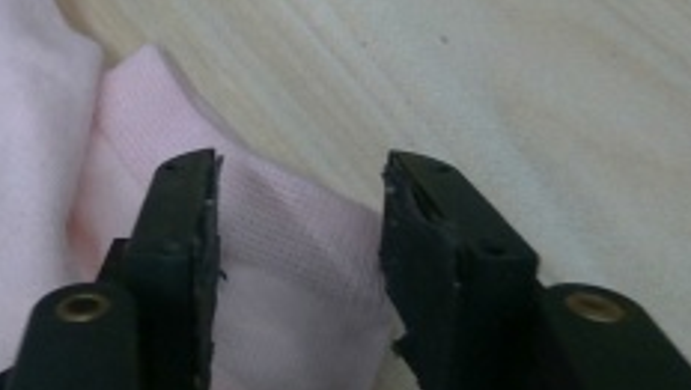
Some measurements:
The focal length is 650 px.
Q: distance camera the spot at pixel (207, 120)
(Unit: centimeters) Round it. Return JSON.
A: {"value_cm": 13}
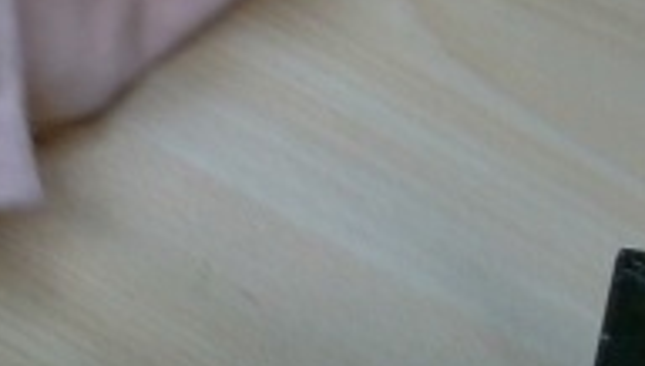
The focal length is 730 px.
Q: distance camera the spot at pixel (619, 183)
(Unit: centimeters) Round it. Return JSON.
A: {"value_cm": 17}
